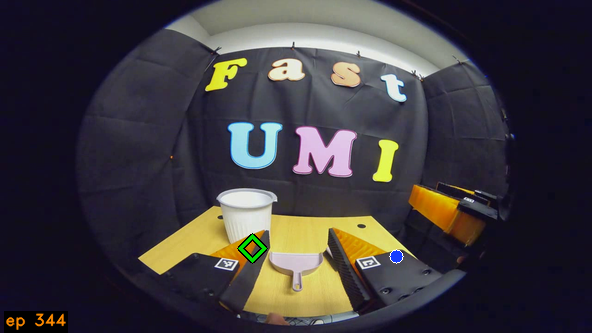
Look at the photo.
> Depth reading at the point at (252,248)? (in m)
0.094 m
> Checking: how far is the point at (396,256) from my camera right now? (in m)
0.057 m
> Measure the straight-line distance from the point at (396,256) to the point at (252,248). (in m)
0.099 m
